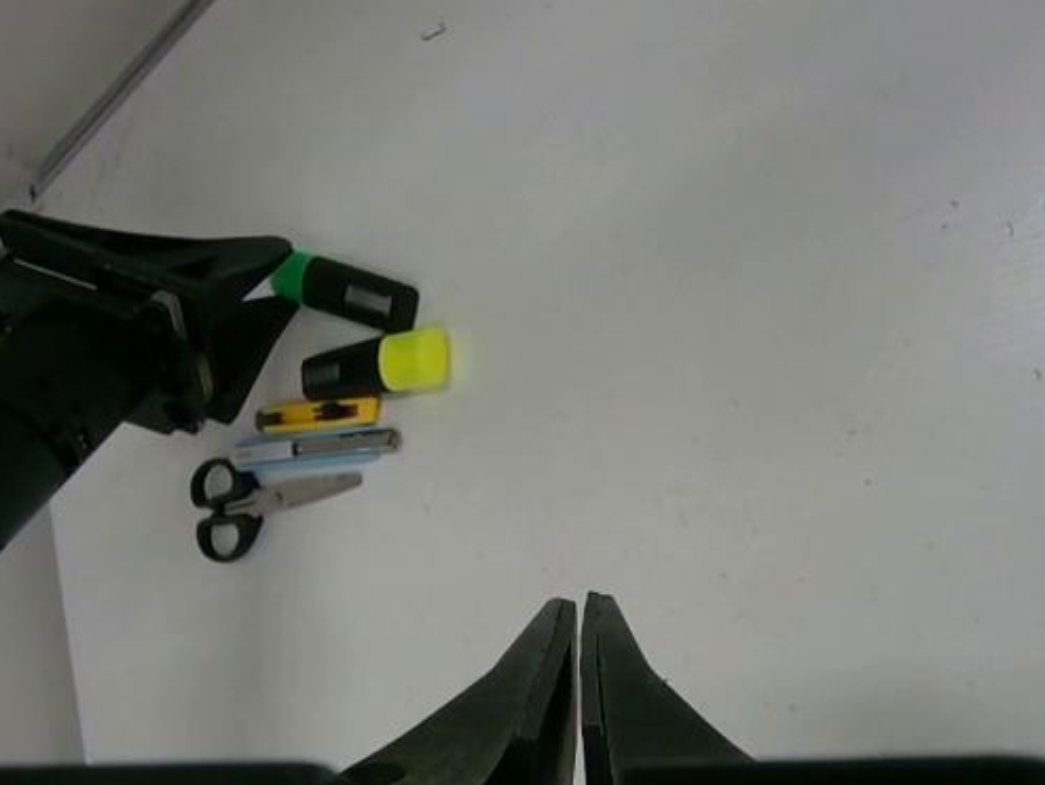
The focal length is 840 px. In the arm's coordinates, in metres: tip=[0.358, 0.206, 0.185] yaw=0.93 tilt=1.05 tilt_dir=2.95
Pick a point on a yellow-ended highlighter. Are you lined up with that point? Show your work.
Yellow-ended highlighter: at (402, 362)
Going straight down, the gripper lands at: (892, 566)
Gap right in the picture ≈ -0.218 m
Gap up in the picture ≈ 0.092 m
Picture right, in the arm's axes = (cos(yaw), sin(yaw)) = (cos(0.93), sin(0.93)) = (0.598, 0.802)
Picture up, in the arm's axes = (-sin(yaw), cos(yaw)) = (-0.802, 0.598)
Move = gap right × picture right + gap up × picture up = -0.218 × (0.598, 0.802) + 0.092 × (-0.802, 0.598) = (-0.204, -0.120) m
New position = tip + move = (0.358, 0.206) + (-0.204, -0.120) = (0.154, 0.086) m
Length of the move = √((-0.204)² + (-0.120)²) = 0.237 m
Lined up (within 0.02 m)? 0.237 ≥ 0.02, so no
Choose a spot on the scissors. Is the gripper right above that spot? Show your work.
Scissors: at (223, 489)
Going straight down, the gripper lands at: (892, 566)
Gap right in the picture ≈ -0.406 m
Gap up in the picture ≈ 0.040 m
Picture right, in the arm's axes = (cos(yaw), sin(yaw)) = (cos(0.93), sin(0.93)) = (0.598, 0.802)
Picture up, in the arm's axes = (-sin(yaw), cos(yaw)) = (-0.802, 0.598)
Move = gap right × picture right + gap up × picture up = -0.406 × (0.598, 0.802) + 0.040 × (-0.802, 0.598) = (-0.275, -0.302) m
New position = tip + move = (0.358, 0.206) + (-0.275, -0.302) = (0.083, -0.096) m
Length of the move = √((-0.275)² + (-0.302)²) = 0.408 m
Lined up (within 0.02 m)? 0.408 ≥ 0.02, so no
